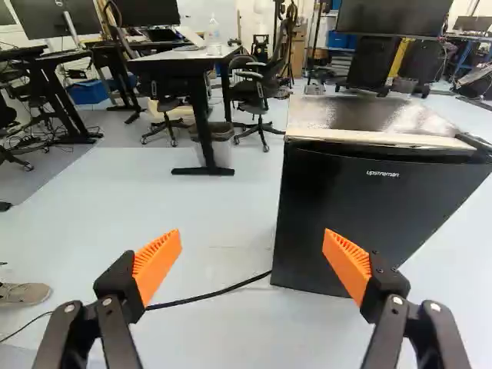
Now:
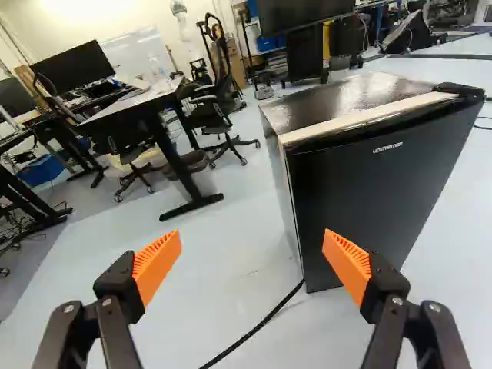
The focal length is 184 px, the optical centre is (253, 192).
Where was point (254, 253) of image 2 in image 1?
[239, 232]
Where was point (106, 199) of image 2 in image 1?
[134, 137]
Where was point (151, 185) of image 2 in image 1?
[176, 139]
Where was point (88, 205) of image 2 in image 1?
[117, 137]
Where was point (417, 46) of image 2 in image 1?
[490, 97]
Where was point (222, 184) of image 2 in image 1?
[237, 162]
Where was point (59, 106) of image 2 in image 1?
[120, 38]
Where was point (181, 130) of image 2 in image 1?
[221, 98]
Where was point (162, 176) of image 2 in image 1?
[187, 134]
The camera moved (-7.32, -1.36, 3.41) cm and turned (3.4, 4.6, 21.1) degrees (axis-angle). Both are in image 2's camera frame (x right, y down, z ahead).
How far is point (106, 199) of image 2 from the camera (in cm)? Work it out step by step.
Match in image 1: (134, 137)
Lens distortion: small
Without the rotation = (134, 137) rotated by (-3.4, -4.6, -21.1) degrees = (103, 197)
Parallax in x = 103 - 106 = -3 px, too small to triangulate
Depth ~ 217.2 cm
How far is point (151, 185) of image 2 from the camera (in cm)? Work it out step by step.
Match in image 1: (176, 139)
Lens distortion: small
Without the rotation = (176, 139) rotated by (-3.4, -4.6, -21.1) degrees = (147, 183)
Parallax in x = 147 - 151 = -4 px, too small to triangulate
Depth ~ 212.5 cm
